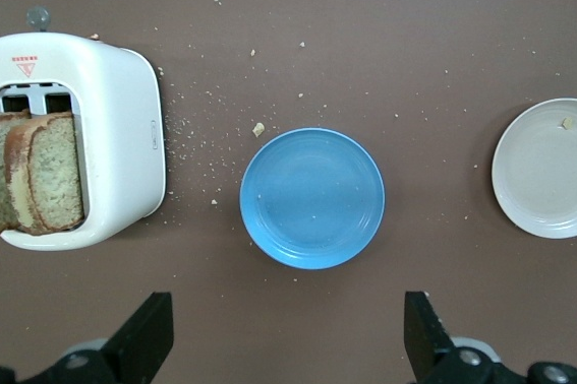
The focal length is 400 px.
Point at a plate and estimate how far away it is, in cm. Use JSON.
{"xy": [563, 162], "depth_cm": 55.5}
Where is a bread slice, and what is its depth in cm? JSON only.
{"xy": [43, 182], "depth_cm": 34.3}
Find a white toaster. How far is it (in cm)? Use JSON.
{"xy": [39, 71], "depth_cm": 38.0}
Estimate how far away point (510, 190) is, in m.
0.555
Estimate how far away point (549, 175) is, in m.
0.556
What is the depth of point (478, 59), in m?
0.547
